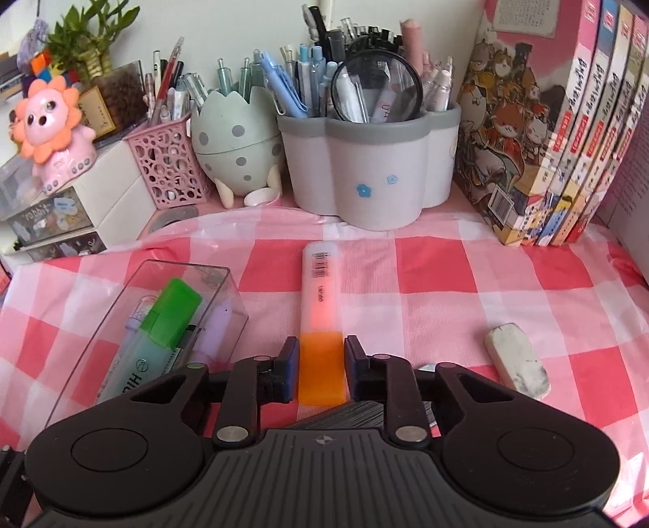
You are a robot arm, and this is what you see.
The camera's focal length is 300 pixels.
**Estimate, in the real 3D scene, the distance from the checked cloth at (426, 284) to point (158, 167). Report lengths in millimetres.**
281 millimetres

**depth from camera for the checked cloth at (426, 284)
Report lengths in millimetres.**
194 millimetres

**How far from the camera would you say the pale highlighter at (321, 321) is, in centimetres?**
15.4 centimetres

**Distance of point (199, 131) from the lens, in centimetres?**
22.6 centimetres

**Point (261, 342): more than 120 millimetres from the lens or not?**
yes

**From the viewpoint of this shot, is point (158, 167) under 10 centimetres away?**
no

